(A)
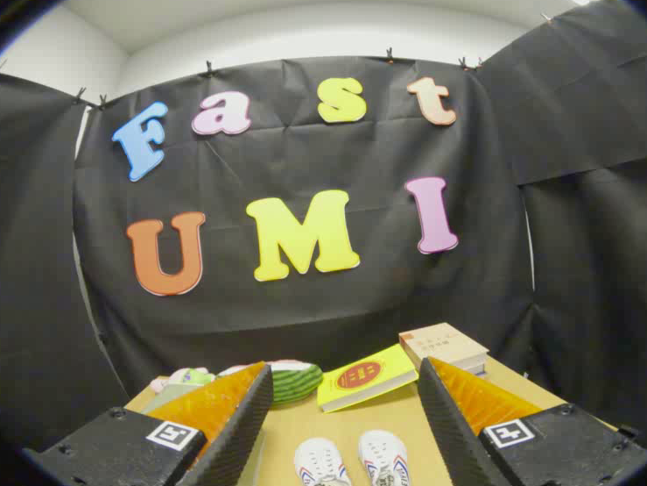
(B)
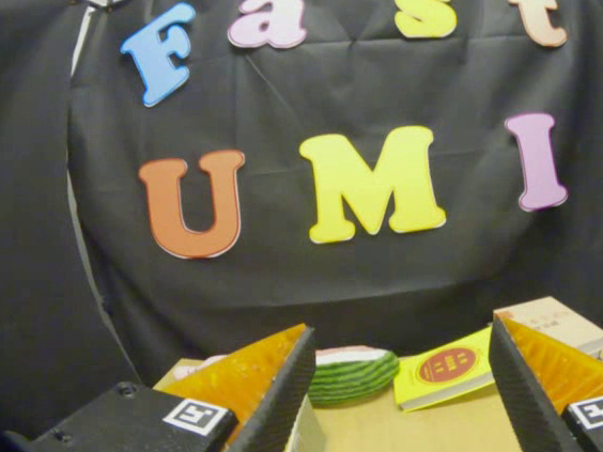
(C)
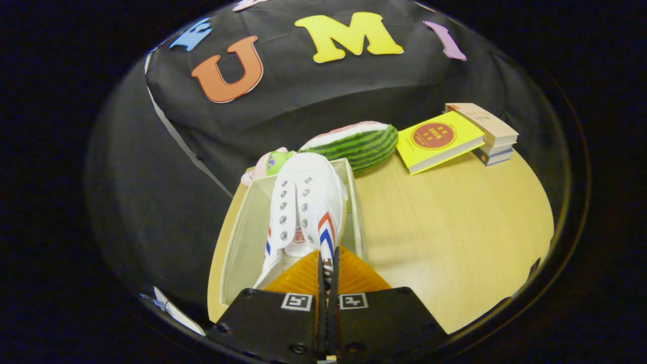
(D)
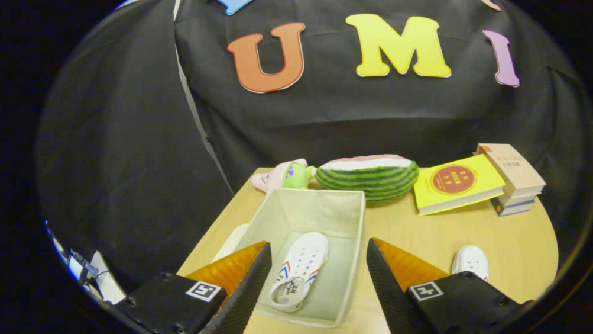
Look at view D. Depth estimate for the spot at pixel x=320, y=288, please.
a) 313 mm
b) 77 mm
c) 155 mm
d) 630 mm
a
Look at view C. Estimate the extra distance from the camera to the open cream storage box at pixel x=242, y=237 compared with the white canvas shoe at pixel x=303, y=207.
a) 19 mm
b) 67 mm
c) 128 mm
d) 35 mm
b
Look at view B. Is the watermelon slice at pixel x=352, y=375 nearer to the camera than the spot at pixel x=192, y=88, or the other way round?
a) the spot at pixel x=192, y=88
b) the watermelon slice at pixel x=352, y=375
b
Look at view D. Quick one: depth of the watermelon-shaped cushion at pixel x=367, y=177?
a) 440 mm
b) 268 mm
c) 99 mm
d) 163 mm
a
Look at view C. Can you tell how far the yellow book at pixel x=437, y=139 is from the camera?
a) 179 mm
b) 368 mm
b
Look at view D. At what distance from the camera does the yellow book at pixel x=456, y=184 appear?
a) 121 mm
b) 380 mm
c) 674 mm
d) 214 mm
b
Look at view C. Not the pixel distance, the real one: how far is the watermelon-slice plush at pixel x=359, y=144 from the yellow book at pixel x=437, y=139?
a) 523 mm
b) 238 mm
b
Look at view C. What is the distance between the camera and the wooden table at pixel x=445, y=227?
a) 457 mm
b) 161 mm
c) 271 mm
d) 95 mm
c
